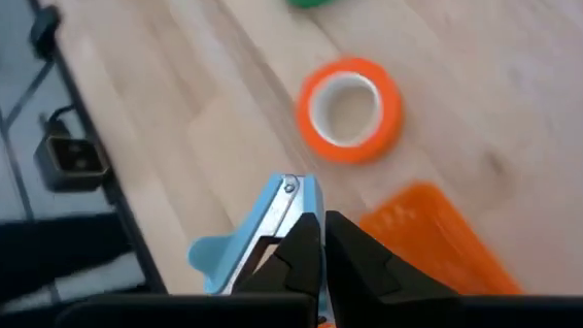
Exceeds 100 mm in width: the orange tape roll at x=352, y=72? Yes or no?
No.
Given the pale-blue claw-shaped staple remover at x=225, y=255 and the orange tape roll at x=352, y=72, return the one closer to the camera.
The pale-blue claw-shaped staple remover is nearer the lens.
